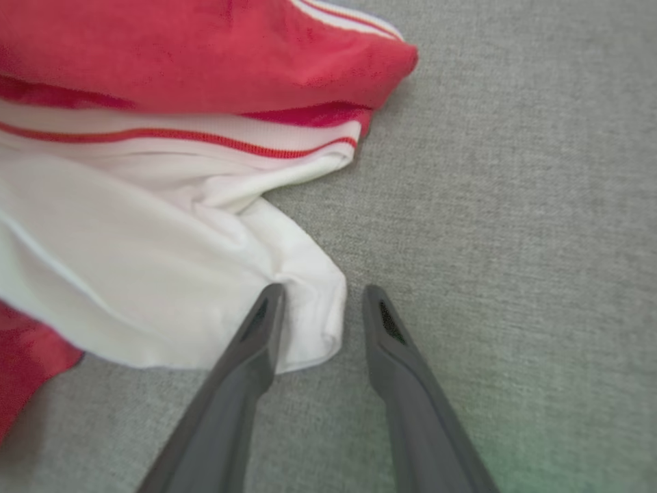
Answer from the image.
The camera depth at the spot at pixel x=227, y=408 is 0.066 m.
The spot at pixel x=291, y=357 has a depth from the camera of 0.095 m.
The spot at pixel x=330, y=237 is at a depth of 0.106 m.
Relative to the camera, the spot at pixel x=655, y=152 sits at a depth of 0.098 m.
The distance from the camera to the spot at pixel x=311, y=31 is 0.100 m.
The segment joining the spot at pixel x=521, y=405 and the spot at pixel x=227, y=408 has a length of 0.069 m.
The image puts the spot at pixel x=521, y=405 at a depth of 0.080 m.
